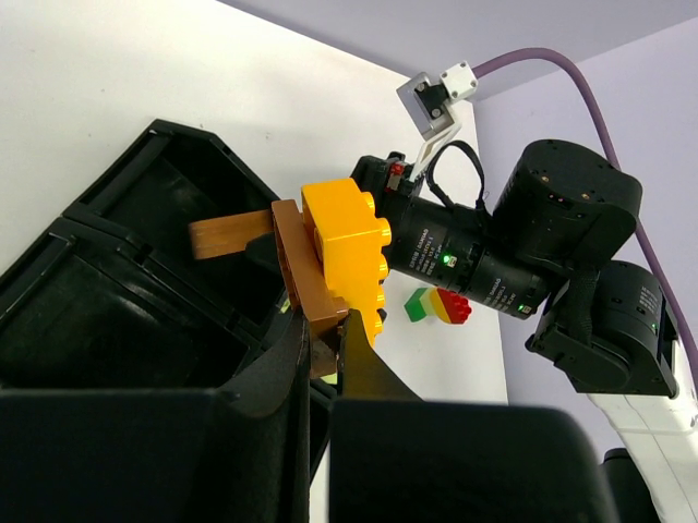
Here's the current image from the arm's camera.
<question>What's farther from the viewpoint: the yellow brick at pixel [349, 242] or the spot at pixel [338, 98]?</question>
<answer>The spot at pixel [338, 98]</answer>
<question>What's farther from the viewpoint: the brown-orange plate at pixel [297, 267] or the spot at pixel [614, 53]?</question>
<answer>The spot at pixel [614, 53]</answer>
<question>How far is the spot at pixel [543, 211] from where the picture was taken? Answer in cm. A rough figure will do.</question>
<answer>Approximately 23 centimeters</answer>
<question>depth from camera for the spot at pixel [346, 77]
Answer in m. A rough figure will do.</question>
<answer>Approximately 0.61 meters</answer>
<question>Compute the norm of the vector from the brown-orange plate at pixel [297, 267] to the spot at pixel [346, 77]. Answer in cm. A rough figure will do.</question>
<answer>Approximately 54 centimeters</answer>
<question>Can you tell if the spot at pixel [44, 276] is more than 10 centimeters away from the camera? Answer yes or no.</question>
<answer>Yes</answer>
